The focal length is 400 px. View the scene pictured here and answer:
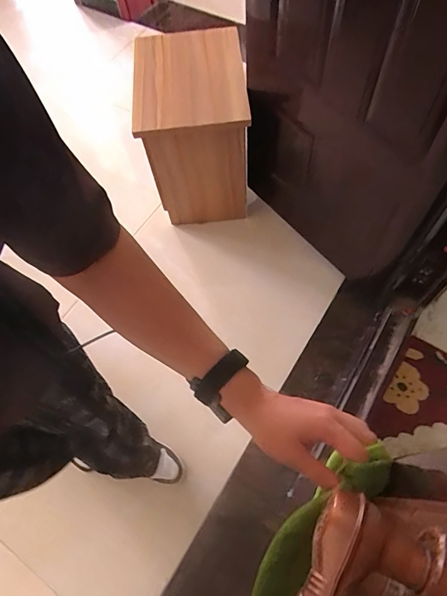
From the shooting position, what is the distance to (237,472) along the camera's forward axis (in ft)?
4.00

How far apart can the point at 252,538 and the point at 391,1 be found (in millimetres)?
1322

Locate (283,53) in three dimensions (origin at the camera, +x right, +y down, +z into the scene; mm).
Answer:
(165, -671, 1087)

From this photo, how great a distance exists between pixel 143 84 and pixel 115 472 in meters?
1.20

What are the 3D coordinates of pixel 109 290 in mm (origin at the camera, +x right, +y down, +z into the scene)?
(-116, -7, 402)

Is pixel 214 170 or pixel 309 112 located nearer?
pixel 309 112

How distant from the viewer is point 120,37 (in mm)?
2315

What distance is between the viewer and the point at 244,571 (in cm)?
107.8

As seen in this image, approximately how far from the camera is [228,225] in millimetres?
1578

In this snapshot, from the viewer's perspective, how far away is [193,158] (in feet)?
4.35

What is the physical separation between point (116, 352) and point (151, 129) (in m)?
0.69

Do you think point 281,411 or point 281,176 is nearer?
point 281,411

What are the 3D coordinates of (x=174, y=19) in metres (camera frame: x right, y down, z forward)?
(-0.280, -1.592, 2.270)

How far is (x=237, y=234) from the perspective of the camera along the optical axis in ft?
5.14

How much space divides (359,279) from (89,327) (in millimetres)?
1037

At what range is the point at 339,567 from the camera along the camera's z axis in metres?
0.19

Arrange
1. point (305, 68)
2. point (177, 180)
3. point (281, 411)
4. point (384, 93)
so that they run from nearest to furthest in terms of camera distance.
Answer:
point (281, 411) → point (384, 93) → point (305, 68) → point (177, 180)

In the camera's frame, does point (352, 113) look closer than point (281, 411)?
No

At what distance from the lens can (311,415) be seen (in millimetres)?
373

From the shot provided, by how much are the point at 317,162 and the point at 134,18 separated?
1.72m

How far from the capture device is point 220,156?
1.34 meters

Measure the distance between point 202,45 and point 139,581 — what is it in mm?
1642

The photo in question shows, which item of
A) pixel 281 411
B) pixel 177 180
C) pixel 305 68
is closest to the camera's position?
pixel 281 411
